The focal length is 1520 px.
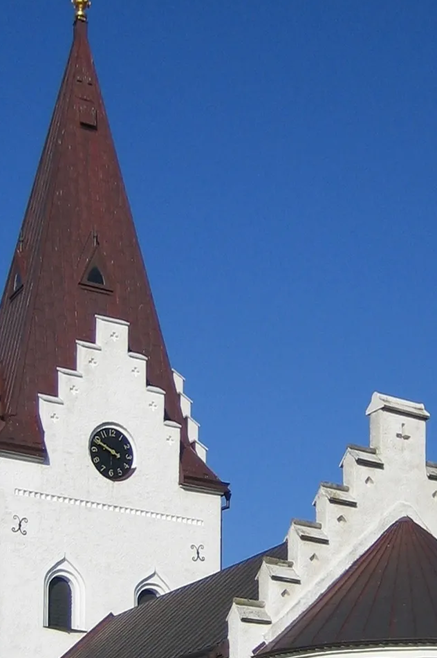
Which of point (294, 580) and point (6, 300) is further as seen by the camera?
point (6, 300)

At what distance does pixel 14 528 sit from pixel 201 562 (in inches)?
202

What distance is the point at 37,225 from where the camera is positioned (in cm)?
4105

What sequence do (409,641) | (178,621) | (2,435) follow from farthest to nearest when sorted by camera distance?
1. (2,435)
2. (178,621)
3. (409,641)

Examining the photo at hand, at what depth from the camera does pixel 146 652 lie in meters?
30.7

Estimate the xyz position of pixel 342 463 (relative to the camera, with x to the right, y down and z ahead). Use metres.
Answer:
(2.33, 2.53, 28.34)

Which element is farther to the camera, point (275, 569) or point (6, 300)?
point (6, 300)

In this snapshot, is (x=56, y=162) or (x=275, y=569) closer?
(x=275, y=569)

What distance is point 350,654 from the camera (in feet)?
81.3

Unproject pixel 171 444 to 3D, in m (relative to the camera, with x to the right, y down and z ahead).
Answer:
(-1.22, 3.00, 39.33)

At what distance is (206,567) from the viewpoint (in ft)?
127

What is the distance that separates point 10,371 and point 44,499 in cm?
363

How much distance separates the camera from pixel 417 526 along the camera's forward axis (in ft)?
93.9

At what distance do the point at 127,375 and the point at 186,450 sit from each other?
111 inches

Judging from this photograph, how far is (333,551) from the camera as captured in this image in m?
27.6

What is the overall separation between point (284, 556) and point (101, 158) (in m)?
17.0

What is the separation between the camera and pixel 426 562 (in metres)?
26.8

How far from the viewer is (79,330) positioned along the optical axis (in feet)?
129

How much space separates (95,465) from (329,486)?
11400 millimetres

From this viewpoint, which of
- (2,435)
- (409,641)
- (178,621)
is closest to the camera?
(409,641)

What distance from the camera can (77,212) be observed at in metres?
41.1

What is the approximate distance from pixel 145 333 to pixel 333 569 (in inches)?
570

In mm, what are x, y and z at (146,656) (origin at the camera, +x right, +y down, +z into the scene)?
(-1467, 6626, 30370)
